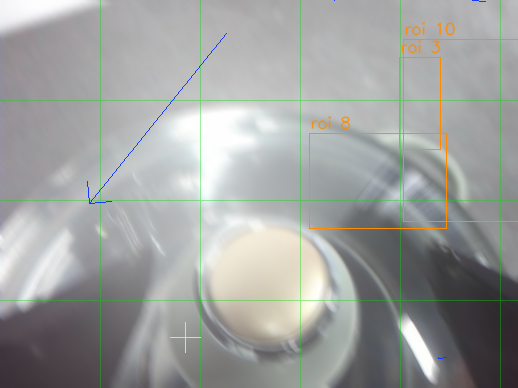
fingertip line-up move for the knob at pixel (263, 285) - 0.4 in left, 0.2 in down.
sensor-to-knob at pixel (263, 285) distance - 4.9 in.
